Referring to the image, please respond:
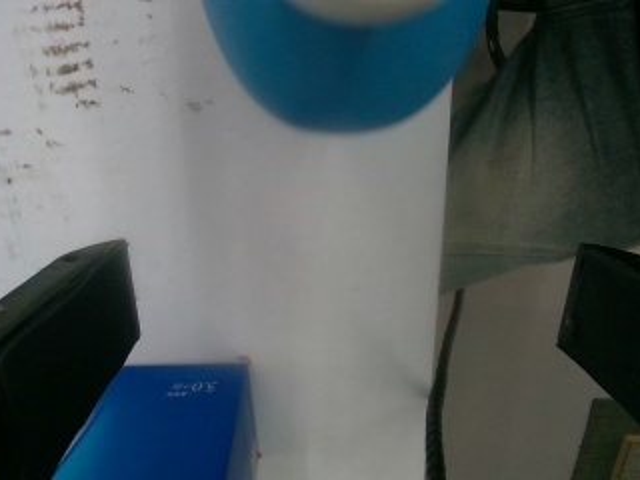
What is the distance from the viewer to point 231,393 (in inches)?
11.78

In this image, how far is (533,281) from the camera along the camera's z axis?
1.030 meters

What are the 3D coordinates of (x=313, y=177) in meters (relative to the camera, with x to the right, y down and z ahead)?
(-0.005, -0.042, 0.288)

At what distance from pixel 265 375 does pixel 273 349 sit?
24mm

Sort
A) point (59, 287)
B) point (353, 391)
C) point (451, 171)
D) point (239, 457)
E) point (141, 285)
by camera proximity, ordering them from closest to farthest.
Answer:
1. point (59, 287)
2. point (239, 457)
3. point (141, 285)
4. point (353, 391)
5. point (451, 171)

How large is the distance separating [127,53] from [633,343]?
0.927 feet

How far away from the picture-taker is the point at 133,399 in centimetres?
29.2

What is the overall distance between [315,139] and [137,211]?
13.0cm

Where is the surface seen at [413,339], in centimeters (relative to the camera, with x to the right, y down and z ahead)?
(7.0, 7.5, 33.0)

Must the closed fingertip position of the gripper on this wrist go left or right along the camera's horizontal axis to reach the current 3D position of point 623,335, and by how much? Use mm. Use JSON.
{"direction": "right", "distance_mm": 49}

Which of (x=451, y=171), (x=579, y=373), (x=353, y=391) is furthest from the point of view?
(x=579, y=373)

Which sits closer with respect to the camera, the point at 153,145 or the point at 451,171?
the point at 153,145

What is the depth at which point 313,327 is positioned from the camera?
324 millimetres

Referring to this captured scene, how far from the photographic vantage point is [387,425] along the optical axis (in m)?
0.355

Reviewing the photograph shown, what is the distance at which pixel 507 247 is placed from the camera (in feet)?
1.401

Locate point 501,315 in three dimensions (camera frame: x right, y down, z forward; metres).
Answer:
(0.433, 0.180, 1.054)

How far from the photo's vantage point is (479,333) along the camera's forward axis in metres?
1.066

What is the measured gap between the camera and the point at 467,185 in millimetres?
422

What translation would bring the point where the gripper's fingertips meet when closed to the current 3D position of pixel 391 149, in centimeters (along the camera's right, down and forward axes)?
(4.0, -6.7, 17.0)

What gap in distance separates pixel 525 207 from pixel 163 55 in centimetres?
33.6

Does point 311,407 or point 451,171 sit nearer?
point 311,407

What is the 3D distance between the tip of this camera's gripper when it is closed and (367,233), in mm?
191

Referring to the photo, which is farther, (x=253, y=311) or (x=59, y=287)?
(x=253, y=311)

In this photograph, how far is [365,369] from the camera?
1.106ft

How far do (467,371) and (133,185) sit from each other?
1018 mm

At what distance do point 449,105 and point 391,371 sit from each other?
0.651 feet

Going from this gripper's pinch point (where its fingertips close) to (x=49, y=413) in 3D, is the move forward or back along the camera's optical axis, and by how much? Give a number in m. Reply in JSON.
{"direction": "back", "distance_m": 0.049}
